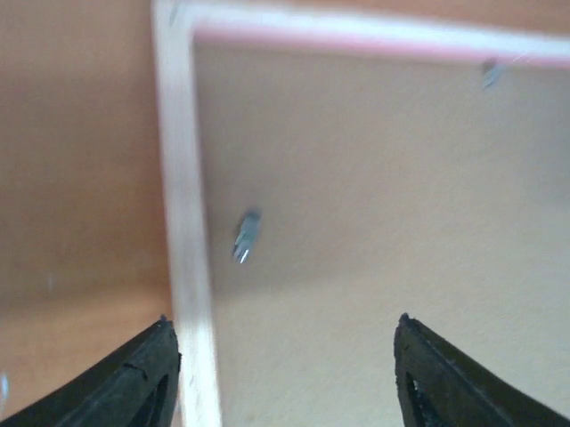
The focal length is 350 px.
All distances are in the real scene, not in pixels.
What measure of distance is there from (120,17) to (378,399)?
0.226 m

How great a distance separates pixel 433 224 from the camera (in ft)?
0.642

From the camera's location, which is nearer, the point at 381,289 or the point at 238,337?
the point at 238,337

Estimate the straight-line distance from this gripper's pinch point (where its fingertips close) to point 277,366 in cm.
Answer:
7.8

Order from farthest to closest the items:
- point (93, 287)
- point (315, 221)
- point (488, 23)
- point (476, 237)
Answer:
1. point (488, 23)
2. point (476, 237)
3. point (315, 221)
4. point (93, 287)

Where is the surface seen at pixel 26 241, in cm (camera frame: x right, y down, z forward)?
(-10.6, 1.1, 14.2)

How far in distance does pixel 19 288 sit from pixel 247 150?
11.3cm

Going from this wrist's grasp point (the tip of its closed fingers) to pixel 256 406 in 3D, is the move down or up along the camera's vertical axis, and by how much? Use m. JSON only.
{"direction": "down", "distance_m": 0.053}

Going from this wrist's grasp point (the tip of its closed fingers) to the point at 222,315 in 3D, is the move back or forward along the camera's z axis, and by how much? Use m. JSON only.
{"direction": "forward", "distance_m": 0.065}

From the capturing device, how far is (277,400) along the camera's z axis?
0.161 metres

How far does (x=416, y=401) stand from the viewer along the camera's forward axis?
8.2 centimetres

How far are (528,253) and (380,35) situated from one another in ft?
0.522

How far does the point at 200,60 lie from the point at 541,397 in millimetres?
267

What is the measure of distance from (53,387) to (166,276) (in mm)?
60

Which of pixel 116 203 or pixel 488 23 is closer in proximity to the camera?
pixel 116 203

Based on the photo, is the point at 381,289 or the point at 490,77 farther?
the point at 490,77

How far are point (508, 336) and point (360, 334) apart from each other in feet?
0.313

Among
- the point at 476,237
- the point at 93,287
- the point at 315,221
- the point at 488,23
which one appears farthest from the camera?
the point at 488,23

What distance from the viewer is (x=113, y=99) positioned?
6.24 inches

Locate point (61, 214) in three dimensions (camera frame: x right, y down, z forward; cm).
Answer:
(-9.4, 0.0, 14.7)

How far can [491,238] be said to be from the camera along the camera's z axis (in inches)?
8.09

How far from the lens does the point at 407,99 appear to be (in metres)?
0.201

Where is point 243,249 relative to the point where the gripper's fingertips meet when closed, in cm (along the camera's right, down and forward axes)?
(-2.0, -1.8, 7.0)

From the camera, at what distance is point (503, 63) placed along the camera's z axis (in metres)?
0.225

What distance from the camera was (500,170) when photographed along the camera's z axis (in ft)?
0.700

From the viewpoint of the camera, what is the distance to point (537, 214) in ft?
0.713

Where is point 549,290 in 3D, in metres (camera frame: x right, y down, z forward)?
(0.165, 0.047, 0.213)
